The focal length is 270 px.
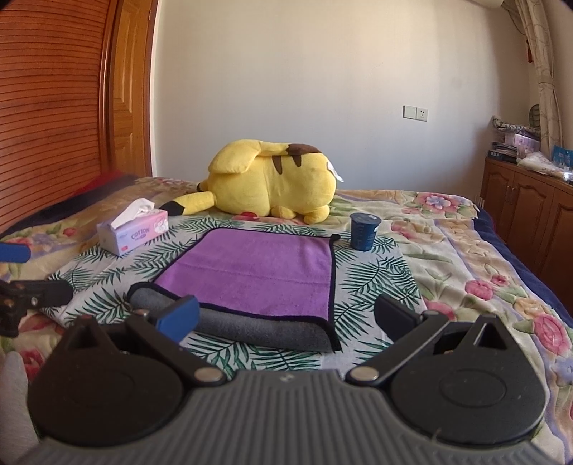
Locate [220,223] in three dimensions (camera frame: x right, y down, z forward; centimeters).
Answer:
(-17.1, -3.0, 65.9)

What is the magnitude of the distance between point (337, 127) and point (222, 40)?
1038 millimetres

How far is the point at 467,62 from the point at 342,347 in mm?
1989

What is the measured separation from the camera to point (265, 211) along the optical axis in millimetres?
767

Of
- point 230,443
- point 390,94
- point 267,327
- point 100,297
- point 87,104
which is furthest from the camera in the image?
point 390,94

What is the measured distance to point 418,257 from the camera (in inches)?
22.58

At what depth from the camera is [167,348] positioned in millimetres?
65

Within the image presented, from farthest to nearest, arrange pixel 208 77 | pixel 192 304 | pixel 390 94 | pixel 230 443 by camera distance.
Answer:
1. pixel 208 77
2. pixel 390 94
3. pixel 192 304
4. pixel 230 443

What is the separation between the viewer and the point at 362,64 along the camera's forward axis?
1.400 m

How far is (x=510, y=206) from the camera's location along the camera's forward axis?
3.804 feet

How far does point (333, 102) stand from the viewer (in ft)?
5.050

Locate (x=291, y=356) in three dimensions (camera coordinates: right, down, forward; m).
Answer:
(0.004, 0.139, 0.281)

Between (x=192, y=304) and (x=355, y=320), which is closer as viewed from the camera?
(x=192, y=304)

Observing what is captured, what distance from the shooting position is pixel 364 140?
1600 millimetres

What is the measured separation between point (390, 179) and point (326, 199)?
1112 millimetres

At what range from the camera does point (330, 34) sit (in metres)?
1.350

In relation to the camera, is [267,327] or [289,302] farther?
[289,302]

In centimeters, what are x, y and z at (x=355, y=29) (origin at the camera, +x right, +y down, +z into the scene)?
(44.0, -134.2, 130.5)

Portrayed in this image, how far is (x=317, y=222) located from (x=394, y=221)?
0.249 m

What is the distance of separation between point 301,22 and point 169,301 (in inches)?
71.96

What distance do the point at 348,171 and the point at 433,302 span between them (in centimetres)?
140.2

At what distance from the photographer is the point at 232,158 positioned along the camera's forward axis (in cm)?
71.8

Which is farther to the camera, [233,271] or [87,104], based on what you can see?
[87,104]
